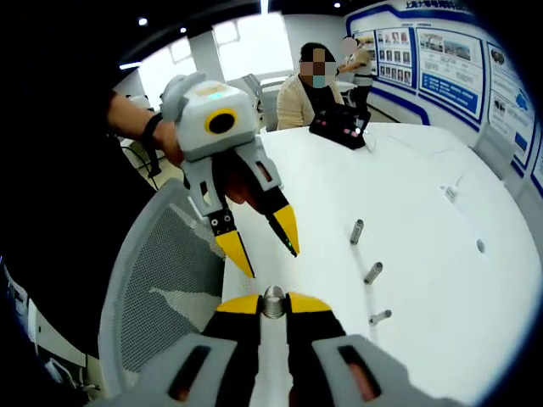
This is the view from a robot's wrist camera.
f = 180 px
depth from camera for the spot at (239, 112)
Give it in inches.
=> 5.0in
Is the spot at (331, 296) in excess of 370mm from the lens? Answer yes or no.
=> No
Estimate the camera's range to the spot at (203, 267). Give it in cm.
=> 32.0cm
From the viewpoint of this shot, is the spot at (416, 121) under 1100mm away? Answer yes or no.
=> No
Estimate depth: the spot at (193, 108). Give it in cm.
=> 11.0cm
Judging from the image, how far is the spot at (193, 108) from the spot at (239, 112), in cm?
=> 3.8cm
